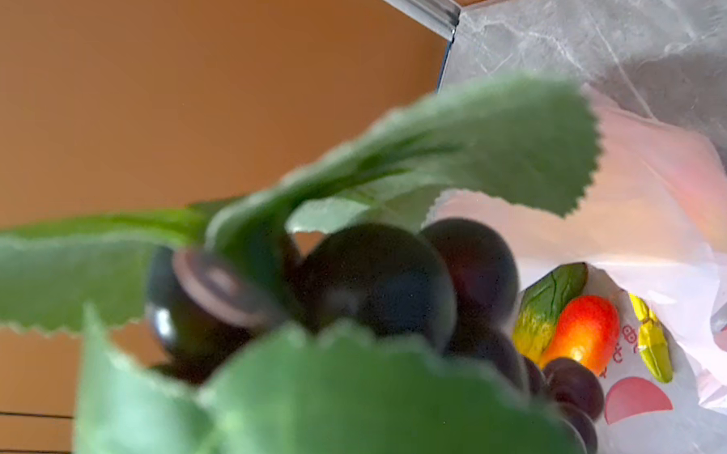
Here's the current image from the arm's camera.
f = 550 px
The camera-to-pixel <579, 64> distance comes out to 583 mm.
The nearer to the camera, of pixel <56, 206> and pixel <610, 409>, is pixel <610, 409>.
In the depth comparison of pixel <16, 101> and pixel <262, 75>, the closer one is pixel <16, 101>.
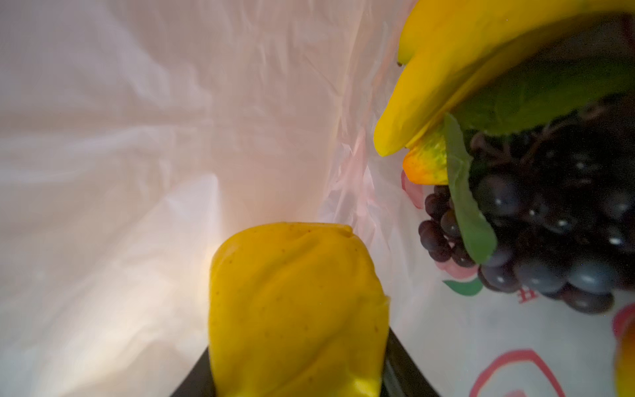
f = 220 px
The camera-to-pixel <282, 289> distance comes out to 67 mm.
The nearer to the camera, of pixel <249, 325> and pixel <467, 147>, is pixel <249, 325>.
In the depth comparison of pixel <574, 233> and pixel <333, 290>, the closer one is pixel <333, 290>.
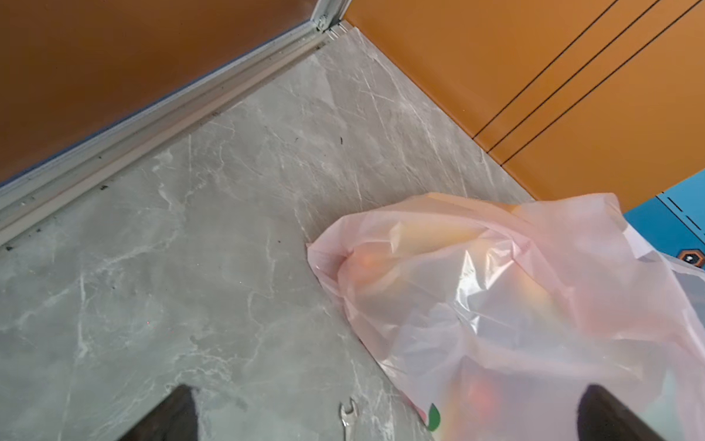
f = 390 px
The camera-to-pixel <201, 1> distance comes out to 405 mm.
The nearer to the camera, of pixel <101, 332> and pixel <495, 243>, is pixel <495, 243>.
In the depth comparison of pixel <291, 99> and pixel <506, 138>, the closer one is pixel <291, 99>.
